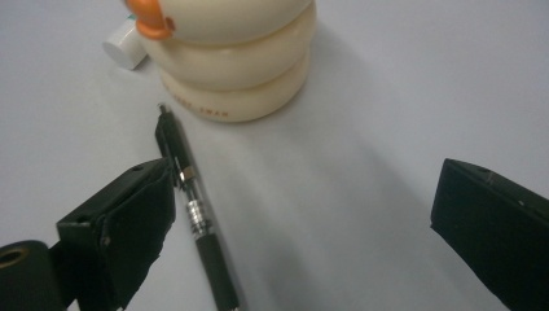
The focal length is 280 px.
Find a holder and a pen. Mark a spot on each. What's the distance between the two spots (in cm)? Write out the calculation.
Holder: pixel (240, 64), depth ≈ 13.7 cm
Pen: pixel (194, 214), depth ≈ 16.2 cm
Offset across the image ≈ 8.4 cm
Depth offset = 16.2 - 13.7 = 2.5 cm
Distance = √(offset across the image² + depth offset²) = √(8.4² + 2.5²) = 8.8 cm
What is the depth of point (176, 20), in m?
0.11
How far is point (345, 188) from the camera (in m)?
0.17
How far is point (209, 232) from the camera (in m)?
0.16
